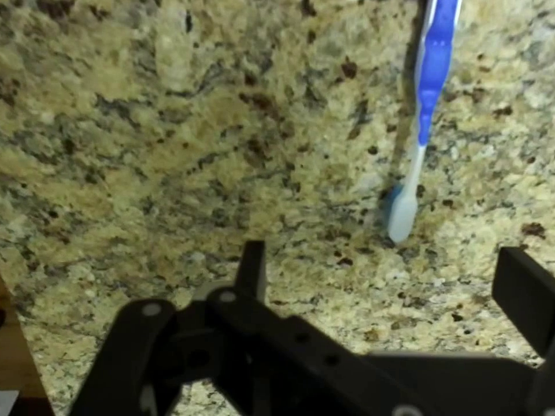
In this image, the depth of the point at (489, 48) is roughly 0.161 m.
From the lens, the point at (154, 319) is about 0.105 m away.
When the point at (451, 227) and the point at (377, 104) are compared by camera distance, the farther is the point at (451, 227).
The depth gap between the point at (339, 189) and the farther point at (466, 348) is 0.057 m.
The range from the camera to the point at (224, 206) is 0.203 m.
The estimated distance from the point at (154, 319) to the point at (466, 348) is 0.217 m.
